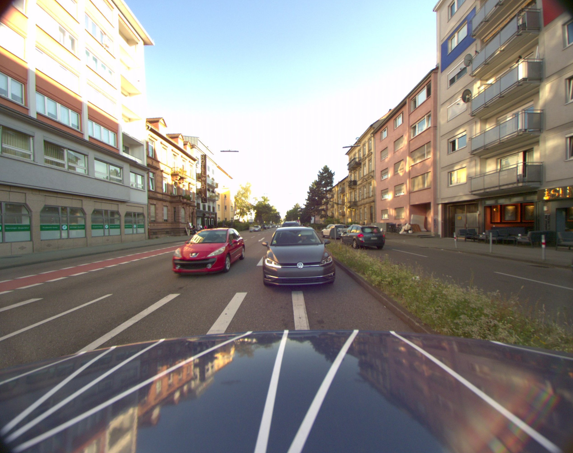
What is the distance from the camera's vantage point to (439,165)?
746 inches

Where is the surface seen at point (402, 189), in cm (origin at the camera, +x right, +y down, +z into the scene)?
(1419, -455, 2522)

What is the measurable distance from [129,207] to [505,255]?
2863cm

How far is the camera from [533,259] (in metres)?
8.81

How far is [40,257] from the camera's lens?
1169 centimetres

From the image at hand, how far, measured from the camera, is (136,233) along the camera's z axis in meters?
21.7

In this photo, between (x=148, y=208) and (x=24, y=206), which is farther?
(x=148, y=208)

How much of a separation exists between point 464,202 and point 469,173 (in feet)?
7.79

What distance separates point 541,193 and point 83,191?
1164 inches

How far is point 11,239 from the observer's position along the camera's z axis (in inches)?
463

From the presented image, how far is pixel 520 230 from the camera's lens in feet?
43.0

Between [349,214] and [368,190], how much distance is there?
1181cm

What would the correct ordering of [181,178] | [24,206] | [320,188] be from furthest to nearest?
1. [320,188]
2. [181,178]
3. [24,206]

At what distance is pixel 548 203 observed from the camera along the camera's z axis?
11.3m

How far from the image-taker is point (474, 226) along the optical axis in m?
16.4

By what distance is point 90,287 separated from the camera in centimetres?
606

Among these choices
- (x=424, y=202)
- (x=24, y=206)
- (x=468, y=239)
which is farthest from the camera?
(x=424, y=202)

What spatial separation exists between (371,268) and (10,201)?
62.9 ft

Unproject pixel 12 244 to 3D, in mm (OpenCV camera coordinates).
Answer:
(-15682, 1024, 11746)

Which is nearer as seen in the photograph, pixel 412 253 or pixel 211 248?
pixel 211 248

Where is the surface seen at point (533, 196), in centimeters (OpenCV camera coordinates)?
(1431, -170, 1196)

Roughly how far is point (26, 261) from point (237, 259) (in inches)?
466

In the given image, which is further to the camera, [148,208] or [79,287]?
[148,208]
